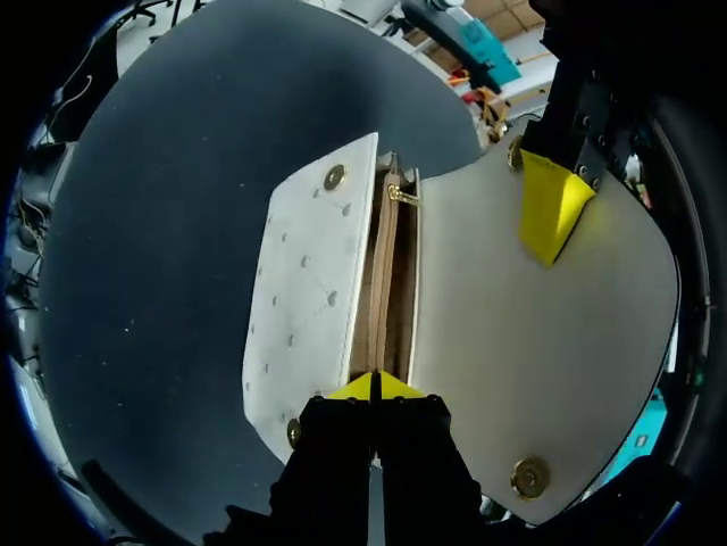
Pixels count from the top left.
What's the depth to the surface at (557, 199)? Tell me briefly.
The surface at (557, 199) sits about 2.4 inches away.
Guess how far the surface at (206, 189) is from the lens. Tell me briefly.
It's 6.6 inches away.
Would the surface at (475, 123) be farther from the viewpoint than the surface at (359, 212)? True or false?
True.
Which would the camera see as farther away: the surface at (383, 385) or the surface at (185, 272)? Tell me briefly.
The surface at (185, 272).
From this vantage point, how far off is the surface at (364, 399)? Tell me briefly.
I'd say 3.1 inches.
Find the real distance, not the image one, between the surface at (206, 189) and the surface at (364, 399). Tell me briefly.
Roughly 8.6 inches in a straight line.
